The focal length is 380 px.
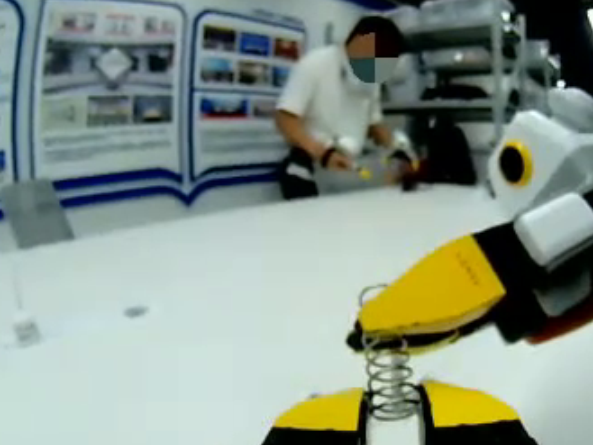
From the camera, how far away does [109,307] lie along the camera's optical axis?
528 mm

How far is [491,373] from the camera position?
12.66 inches

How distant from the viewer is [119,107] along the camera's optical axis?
199.2cm

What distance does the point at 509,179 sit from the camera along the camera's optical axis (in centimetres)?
19.5

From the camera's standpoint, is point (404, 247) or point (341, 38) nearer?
point (404, 247)

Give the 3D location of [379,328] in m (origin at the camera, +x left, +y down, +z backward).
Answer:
(-0.026, 0.035, -0.119)

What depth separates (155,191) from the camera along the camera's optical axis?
2.255 m

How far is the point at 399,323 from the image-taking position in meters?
0.117

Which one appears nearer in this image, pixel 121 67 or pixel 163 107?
pixel 121 67

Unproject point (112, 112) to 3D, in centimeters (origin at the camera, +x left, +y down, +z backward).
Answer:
(108.8, -60.0, -196.8)

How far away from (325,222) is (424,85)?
200.5cm

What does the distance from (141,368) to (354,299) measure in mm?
308

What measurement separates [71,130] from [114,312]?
176.2cm

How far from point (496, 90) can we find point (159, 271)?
2040 mm

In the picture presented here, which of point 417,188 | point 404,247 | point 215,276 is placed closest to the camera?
point 215,276

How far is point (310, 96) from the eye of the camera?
61.60 inches

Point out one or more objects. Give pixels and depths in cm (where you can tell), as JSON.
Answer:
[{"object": "spring", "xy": [393, 382]}, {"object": "person", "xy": [332, 112], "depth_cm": 159.7}]

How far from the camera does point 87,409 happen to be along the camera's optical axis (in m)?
0.297
